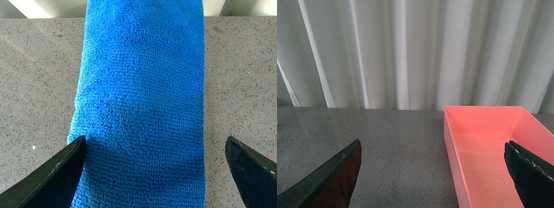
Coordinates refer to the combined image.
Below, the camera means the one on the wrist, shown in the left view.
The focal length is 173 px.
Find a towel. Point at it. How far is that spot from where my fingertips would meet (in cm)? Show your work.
Where the fingertips would meet: at (153, 142), depth ≈ 10.2 cm
Towel: at (139, 99), depth ≈ 9.7 cm
Ahead = object depth - fingertip depth = 9.7 - 10.2 = -0.5 cm
Right of the fingertips ≈ -0.8 cm
Down from the fingertips ≈ -2.5 cm
Total distance = √(ahead² + right² + down²) = √((-0.5)² + (-0.8)² + (-2.5)²) = 2.7 cm
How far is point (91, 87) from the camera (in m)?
0.105
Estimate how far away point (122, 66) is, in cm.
10.3
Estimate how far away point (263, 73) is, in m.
0.255
